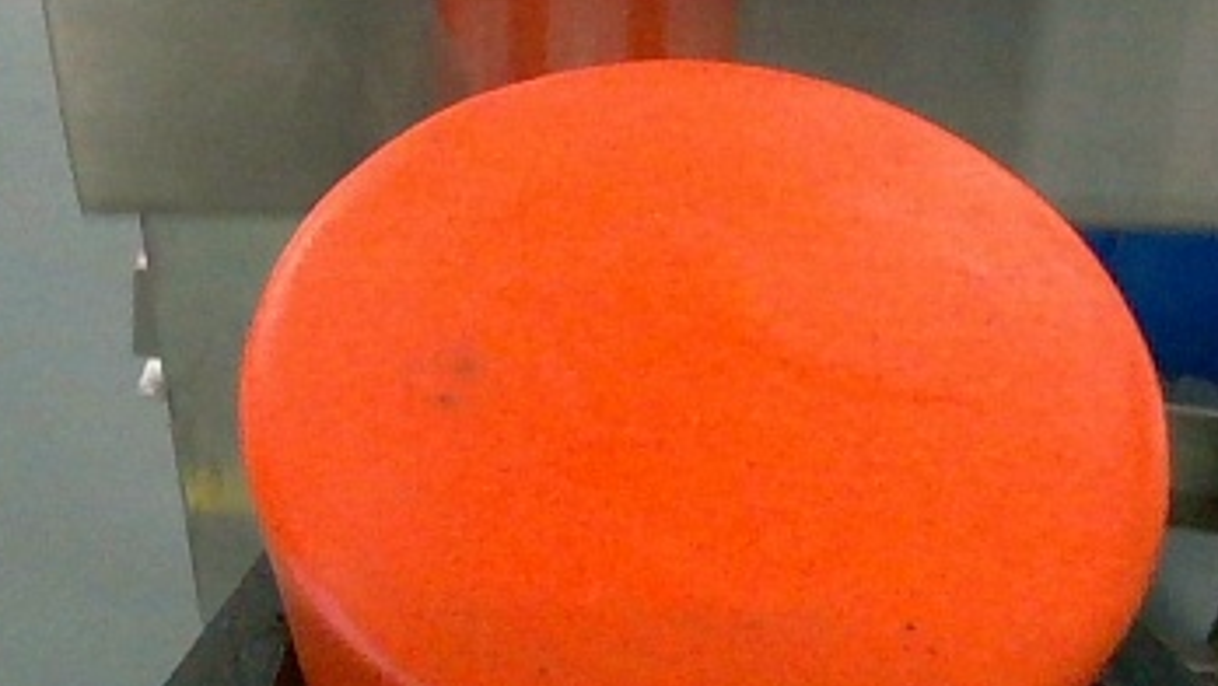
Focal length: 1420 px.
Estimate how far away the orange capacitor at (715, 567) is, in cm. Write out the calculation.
Real size: about 4.1 cm
Edge pixels: (274, 567), (1156, 567)
Size in pixels = 1156 - 274 = 882 px
Distance = focal length * real size / size in pixels = 1420 * 4.1 / 882 = 6.6 cm
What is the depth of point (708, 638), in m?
0.06
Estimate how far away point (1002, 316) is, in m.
0.07
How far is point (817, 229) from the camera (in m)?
0.07
